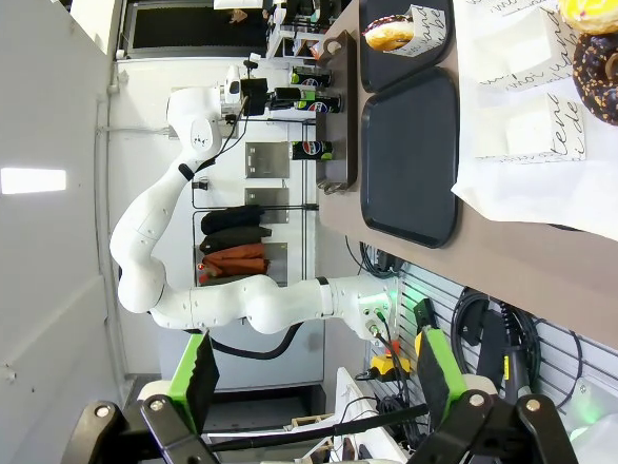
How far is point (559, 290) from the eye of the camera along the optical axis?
0.323 metres

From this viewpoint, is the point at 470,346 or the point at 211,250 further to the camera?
the point at 211,250

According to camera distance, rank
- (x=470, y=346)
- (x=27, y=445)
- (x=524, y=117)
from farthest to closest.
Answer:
(x=27, y=445) → (x=470, y=346) → (x=524, y=117)

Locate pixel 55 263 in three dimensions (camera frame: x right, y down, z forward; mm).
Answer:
(-2034, 250, 2582)

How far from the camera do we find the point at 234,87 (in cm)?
80.6

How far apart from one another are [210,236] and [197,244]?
191mm

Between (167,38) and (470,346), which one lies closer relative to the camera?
(470,346)

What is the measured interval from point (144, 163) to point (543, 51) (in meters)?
4.053

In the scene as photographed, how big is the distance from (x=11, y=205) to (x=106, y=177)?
1.760 metres

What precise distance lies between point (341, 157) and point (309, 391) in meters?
3.941

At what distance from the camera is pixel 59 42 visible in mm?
2333

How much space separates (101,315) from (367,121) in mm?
3618

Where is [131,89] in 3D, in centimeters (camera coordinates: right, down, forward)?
(-190.6, -152.9, 358.6)

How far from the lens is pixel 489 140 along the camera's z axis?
378mm

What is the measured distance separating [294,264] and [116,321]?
2145mm

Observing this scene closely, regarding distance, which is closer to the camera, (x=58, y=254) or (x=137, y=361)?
(x=58, y=254)

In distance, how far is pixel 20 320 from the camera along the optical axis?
6.667 ft

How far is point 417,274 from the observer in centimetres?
88.5

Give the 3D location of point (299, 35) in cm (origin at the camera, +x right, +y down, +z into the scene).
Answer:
(-6.0, -126.0, 222.7)

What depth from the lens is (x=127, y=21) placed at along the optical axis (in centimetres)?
353.3

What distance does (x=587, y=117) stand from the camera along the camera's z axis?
0.857 ft

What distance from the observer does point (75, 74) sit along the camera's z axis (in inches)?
106.32

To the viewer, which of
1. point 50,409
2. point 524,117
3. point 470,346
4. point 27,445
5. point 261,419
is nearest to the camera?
point 524,117
